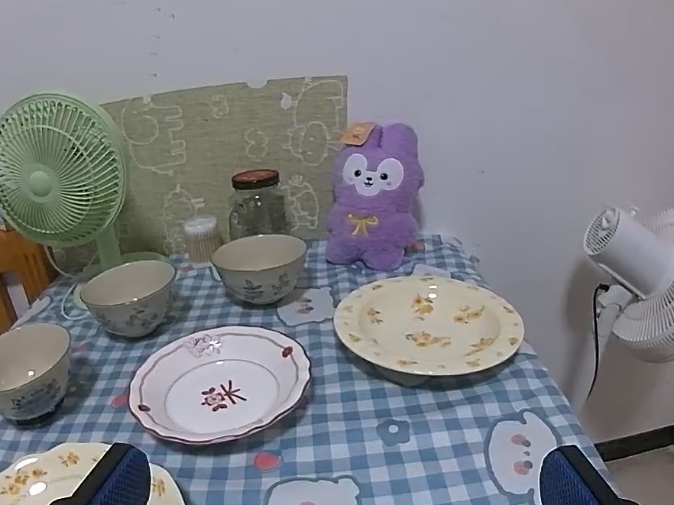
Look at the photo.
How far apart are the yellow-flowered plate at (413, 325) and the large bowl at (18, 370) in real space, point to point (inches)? about 17.8 in
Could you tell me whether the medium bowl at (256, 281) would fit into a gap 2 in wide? no
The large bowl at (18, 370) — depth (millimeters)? about 421 mm
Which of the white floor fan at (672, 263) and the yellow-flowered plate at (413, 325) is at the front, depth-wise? the yellow-flowered plate
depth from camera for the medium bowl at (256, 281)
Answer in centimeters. about 54.8 cm
